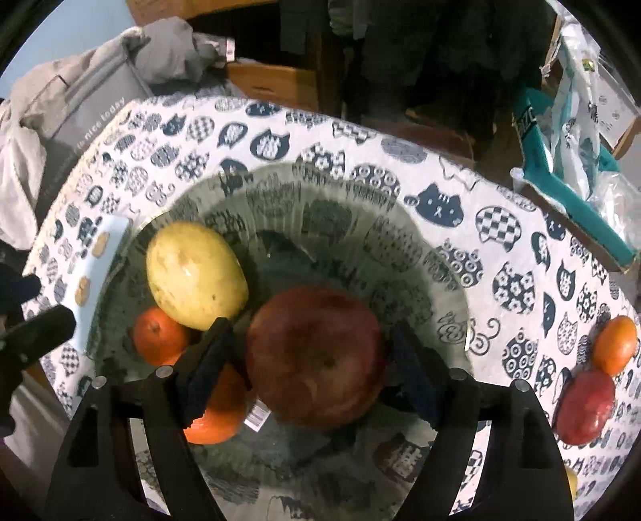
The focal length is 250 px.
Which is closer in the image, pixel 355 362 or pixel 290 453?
pixel 355 362

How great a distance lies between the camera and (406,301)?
0.153 metres

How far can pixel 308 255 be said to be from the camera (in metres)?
0.184

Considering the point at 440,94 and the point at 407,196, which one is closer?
the point at 407,196

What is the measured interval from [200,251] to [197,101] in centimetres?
23.7

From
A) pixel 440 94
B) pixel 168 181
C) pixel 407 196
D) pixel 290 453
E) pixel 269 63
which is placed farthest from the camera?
pixel 269 63

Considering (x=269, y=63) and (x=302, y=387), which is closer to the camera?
(x=302, y=387)

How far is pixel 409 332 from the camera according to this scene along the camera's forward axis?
0.098m

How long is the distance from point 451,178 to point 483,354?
136mm

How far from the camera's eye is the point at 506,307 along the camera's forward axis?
0.416 feet

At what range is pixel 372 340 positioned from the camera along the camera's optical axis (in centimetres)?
10.3

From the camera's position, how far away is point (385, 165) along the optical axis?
184 mm

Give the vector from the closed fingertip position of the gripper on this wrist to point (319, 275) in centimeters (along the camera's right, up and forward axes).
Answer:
(0.6, 2.5, 4.8)

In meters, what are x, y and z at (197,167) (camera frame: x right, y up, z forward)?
(-0.114, 0.093, 0.220)

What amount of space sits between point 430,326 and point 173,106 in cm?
38.0

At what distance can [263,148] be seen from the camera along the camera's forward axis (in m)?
0.206

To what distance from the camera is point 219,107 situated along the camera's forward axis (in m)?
0.232

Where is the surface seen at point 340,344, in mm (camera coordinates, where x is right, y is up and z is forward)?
(13, -35, 98)

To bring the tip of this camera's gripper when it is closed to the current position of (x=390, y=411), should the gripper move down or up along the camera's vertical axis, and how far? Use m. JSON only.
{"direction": "down", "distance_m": 0.059}

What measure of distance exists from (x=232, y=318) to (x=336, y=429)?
0.100 meters

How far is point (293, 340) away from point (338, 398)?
0.105 feet

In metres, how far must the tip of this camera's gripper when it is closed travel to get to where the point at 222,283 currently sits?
0.058

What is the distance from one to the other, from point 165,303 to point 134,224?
0.491 ft

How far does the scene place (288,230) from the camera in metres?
0.191

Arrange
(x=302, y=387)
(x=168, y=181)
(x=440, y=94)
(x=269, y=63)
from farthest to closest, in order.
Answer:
(x=269, y=63) → (x=440, y=94) → (x=168, y=181) → (x=302, y=387)

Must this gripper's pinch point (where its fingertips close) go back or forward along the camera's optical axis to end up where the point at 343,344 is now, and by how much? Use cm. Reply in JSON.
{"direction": "back", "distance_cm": 3.1}

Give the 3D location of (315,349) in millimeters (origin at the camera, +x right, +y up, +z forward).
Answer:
(2, -37, 97)
